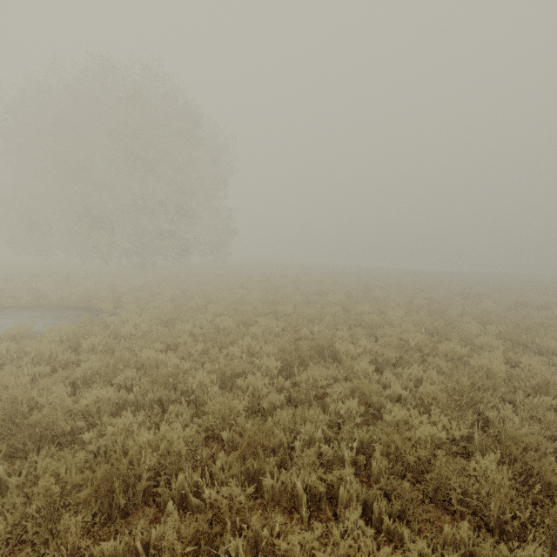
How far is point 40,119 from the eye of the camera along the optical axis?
22.9 metres

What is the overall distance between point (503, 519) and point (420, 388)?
2.13m

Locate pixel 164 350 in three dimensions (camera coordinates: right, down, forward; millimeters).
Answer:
(-3047, 1911, 7414)

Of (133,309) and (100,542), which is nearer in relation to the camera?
(100,542)

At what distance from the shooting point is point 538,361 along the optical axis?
23.5 ft

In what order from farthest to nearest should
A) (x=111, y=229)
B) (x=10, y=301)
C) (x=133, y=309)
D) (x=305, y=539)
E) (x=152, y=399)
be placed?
(x=111, y=229)
(x=10, y=301)
(x=133, y=309)
(x=152, y=399)
(x=305, y=539)

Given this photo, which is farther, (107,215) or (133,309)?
(107,215)

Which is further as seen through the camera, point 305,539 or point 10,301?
point 10,301

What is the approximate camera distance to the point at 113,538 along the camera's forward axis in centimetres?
287

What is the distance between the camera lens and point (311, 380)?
5426mm

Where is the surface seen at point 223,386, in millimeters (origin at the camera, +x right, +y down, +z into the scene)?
(-1115, 2185, 5617)

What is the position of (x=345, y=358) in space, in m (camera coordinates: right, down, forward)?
(1.54, 1.84, 6.44)

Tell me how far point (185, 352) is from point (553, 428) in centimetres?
738

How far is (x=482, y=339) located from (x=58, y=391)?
10.1 metres

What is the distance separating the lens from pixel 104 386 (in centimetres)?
526

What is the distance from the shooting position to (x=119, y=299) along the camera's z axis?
13.0m

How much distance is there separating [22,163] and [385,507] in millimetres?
34725

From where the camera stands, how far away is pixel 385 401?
517cm

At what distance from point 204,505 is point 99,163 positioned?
2722 cm

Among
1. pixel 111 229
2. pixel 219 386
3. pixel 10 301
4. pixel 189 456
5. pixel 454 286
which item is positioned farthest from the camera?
pixel 454 286

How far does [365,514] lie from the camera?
126 inches

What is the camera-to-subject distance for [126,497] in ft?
10.1

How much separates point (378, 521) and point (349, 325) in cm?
809
